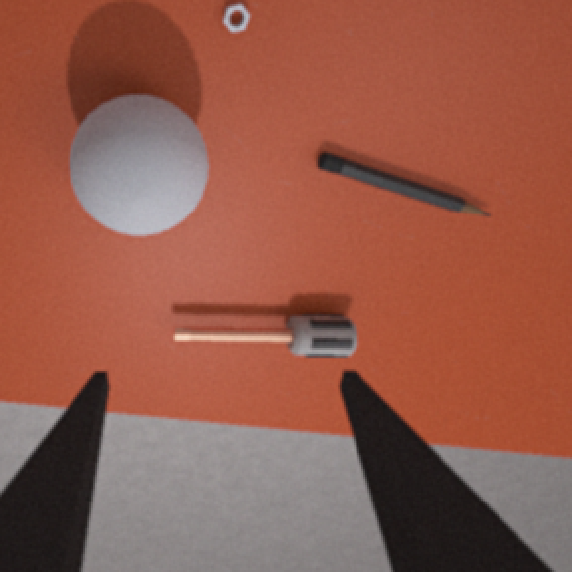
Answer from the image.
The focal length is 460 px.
point column 418, row 100 z-depth: 23.9 cm
the pencil at column 396, row 183 camera depth: 25.7 cm
the nut at column 243, row 22 observed depth: 18.9 cm
